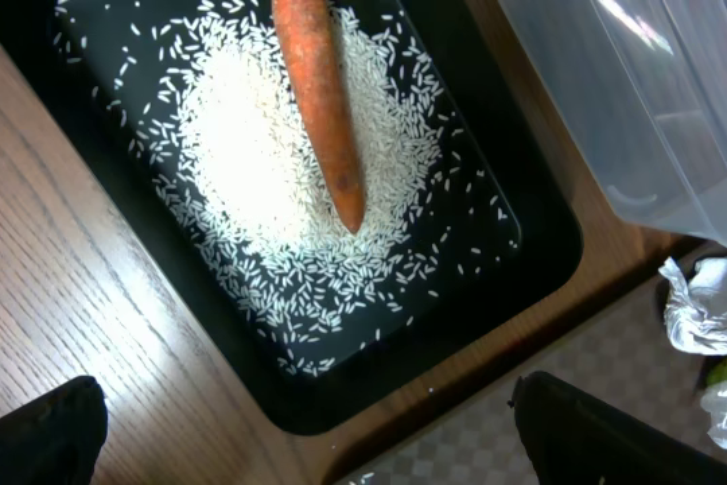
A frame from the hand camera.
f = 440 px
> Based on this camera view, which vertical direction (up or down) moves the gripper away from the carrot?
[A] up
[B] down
B
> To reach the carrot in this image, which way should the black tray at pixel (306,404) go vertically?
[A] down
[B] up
B
